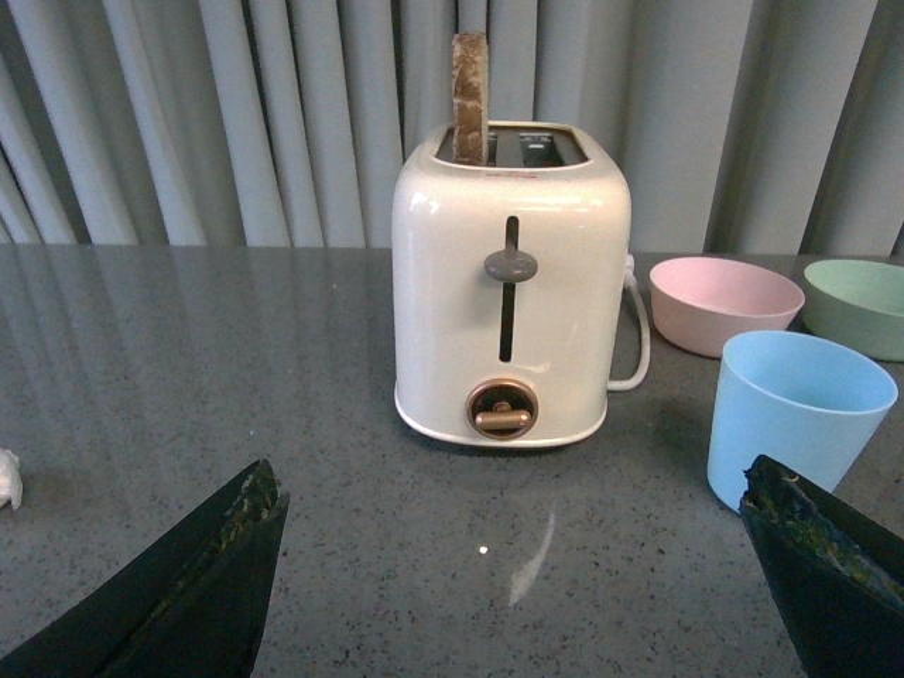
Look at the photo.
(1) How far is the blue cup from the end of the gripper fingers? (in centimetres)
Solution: 20.3
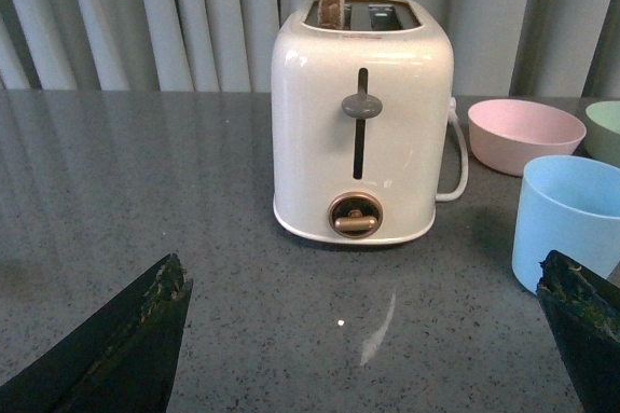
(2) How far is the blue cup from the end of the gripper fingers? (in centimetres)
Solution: 20.0
